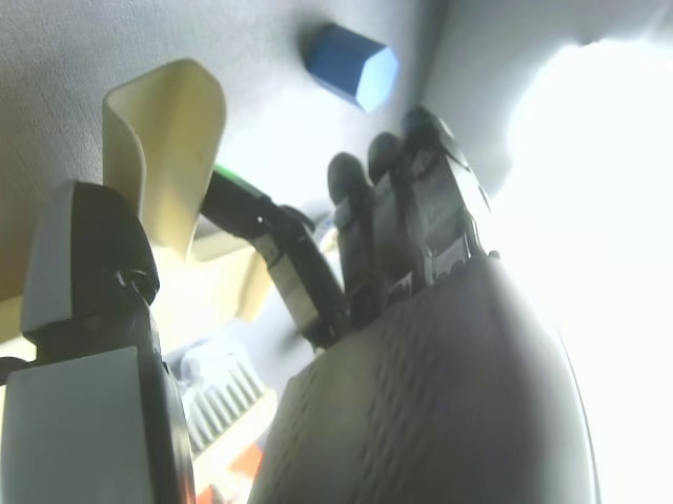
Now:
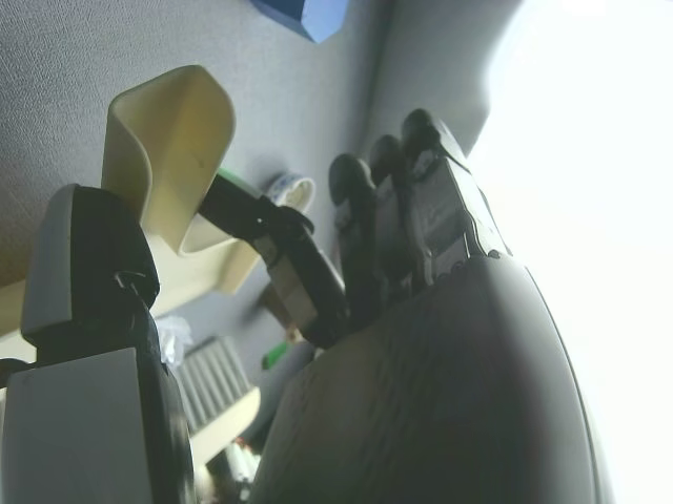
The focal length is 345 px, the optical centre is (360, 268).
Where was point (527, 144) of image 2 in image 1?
[549, 188]
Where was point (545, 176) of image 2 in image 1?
[566, 217]
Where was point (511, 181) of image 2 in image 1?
[534, 220]
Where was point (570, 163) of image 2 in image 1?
[590, 206]
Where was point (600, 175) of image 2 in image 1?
[620, 218]
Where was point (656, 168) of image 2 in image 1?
out of view
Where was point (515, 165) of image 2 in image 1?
[538, 206]
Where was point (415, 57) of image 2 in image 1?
[445, 111]
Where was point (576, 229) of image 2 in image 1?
[599, 267]
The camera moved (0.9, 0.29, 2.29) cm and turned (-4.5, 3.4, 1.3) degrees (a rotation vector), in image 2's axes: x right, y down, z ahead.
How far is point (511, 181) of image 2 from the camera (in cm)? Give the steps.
In image 1: (534, 220)
Lens distortion: small
With the camera's turn undone = (534, 220) rotated by (4.5, -3.4, -1.3) degrees = (510, 190)
Parallax in y = 190 - 181 = 9 px, too small to triangulate
Estimated depth ≈ 29.2 cm
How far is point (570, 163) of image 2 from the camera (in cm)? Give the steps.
In image 1: (590, 206)
Lens distortion: small
With the camera's turn undone = (590, 206) rotated by (4.5, -3.4, -1.3) degrees = (563, 175)
Parallax in y = 175 - 163 = 12 px
Pixels from centre = 175 - 268 = -93 px
Depth = (focal length * move down - pixels from centre * move ahead) / parallax = (345 * 0.29 - (-93) * 2.29) / 12 = (100.05 - (-212.97)) / 12 = 313.02 / 12 = 26.1 cm
